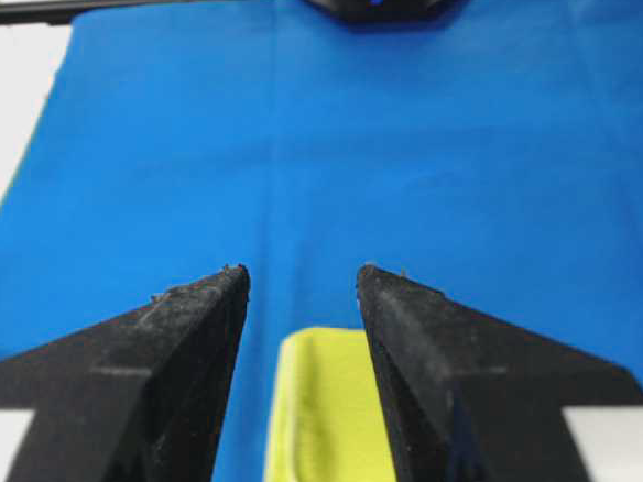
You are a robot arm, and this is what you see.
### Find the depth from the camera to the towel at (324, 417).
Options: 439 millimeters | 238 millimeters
439 millimeters

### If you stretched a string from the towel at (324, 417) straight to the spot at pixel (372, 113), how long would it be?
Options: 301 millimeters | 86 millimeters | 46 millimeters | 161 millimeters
301 millimeters

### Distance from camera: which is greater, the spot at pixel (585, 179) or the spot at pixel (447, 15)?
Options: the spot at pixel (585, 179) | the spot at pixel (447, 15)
the spot at pixel (447, 15)

